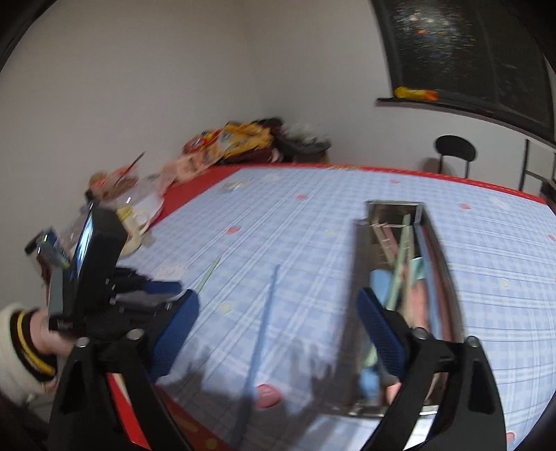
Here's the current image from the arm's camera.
I wonder if the blue chopstick at (261, 343) is further away from the camera than the surface at (188, 238).
1) Yes
2) No
Answer: 2
Estimate how far from the lens the surface at (450, 313) is.
1) 2.4 in
2) 1.1 in
3) 5.2 in
Answer: 3
Are the camera and the surface at (163, 197) separated by more than 37 in?
1) Yes
2) No
Answer: 2
How far is the surface at (168, 72) from me, looking through this camera?
1) 12.4 in
2) 26.5 in
Answer: 2
Which lies at a shorter distance from the camera: the surface at (331, 366) or the surface at (182, 273)?
1) the surface at (331, 366)
2) the surface at (182, 273)
Answer: 1
